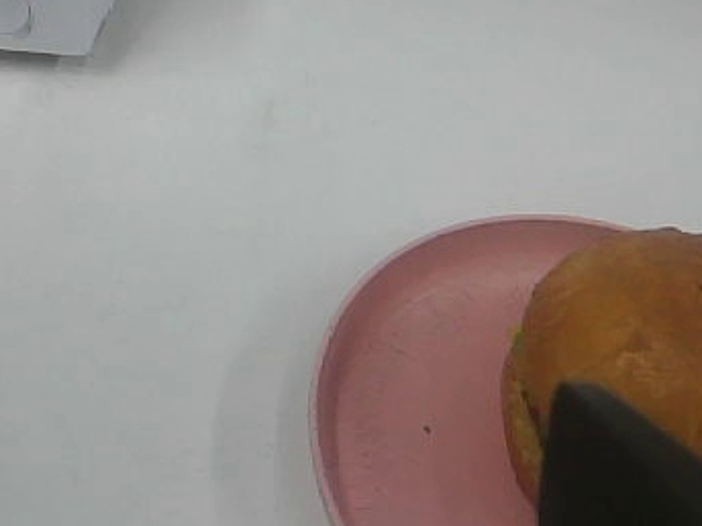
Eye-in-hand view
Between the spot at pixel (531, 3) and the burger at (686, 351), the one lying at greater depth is the spot at pixel (531, 3).
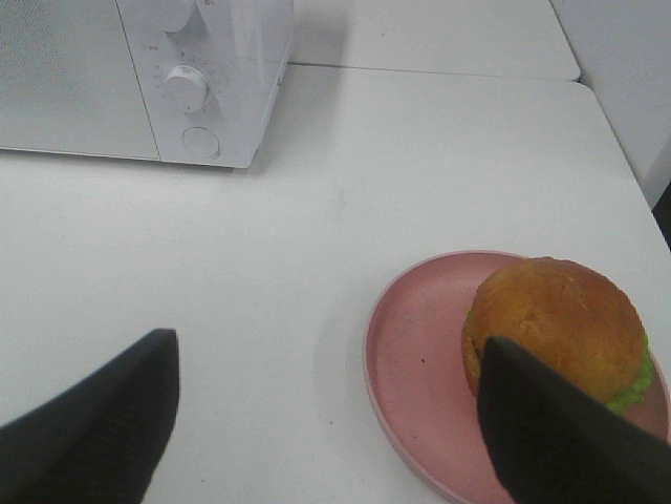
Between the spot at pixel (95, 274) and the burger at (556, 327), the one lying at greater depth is the spot at pixel (95, 274).
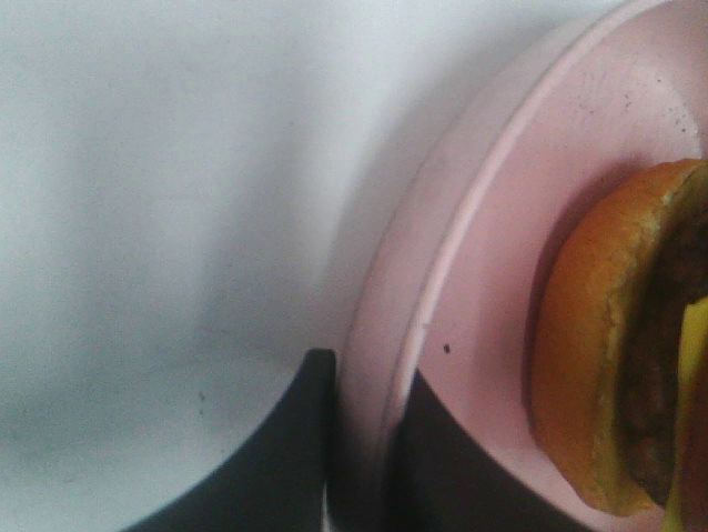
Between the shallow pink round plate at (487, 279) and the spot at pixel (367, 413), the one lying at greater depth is the shallow pink round plate at (487, 279).
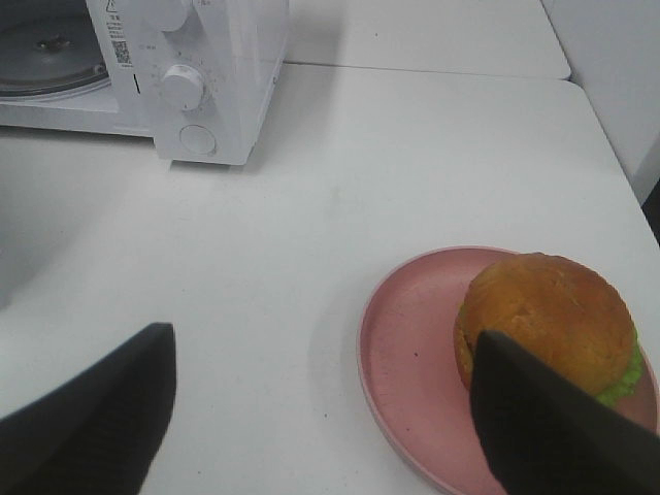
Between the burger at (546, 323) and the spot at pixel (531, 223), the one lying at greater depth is the spot at pixel (531, 223).
